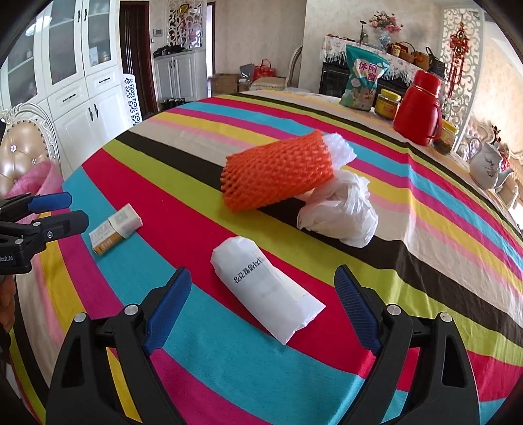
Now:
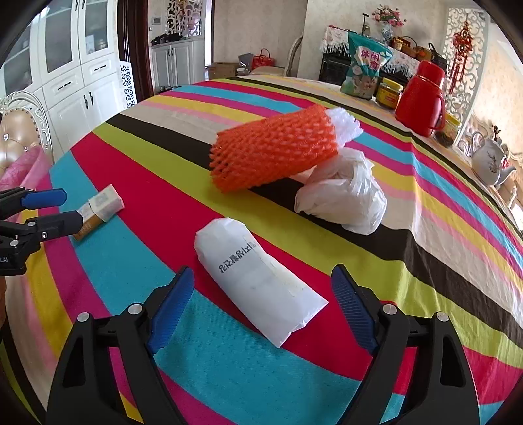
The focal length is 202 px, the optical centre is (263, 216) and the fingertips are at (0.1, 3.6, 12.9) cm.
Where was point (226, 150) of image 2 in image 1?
[235, 174]
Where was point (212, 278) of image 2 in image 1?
[227, 288]
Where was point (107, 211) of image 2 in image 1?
[127, 229]
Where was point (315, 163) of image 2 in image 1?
[314, 186]
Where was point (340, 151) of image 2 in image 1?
[336, 174]
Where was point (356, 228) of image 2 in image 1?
[352, 241]
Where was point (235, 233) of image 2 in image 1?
[247, 249]
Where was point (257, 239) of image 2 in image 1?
[265, 254]
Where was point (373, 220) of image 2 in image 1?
[365, 235]
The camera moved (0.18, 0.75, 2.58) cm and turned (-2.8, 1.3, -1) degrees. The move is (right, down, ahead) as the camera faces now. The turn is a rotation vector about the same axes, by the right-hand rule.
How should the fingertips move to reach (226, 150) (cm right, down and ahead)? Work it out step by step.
In image 1: (235, 174)
Lens distortion: too large to triangulate
Estimated depth ≈ 17.9 cm
Right of the camera ≈ -3.4 cm
Down from the camera ≈ -6.1 cm
From the fingertips = (right, down, depth) - fingertips = (-3.4, -6.1, 17.9) - (0.1, 3.6, 12.9) = (-3.5, -9.7, 5.0) cm
Would closing now pinch that exact spot? no
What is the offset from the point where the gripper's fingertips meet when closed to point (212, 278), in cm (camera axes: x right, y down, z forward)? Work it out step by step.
In image 1: (227, 288)
Lens distortion: small
Corrected for the turn = (227, 288) rotated by (2.8, -1.3, 1) degrees = (222, 277)
Disparity in x = 222 - 212 = 10 px
Pixels from centre = 222 - 263 = -41 px
Depth = (focal length * move right - pixels from centre * move ahead) / disparity = (202 * 0.18 - (-41) * 2.58) / 10 = (36.36 - (-105.78)) / 10 = 142.14 / 10 = 14.2 cm
Right of the camera ≈ -3.8 cm
Down from the camera ≈ 4.7 cm
From the fingertips = (right, down, depth) - fingertips = (-3.8, 4.7, 14.2) - (0.1, 3.6, 12.9) = (-3.9, 1.1, 1.3) cm
Would closing now pinch that exact spot? maybe
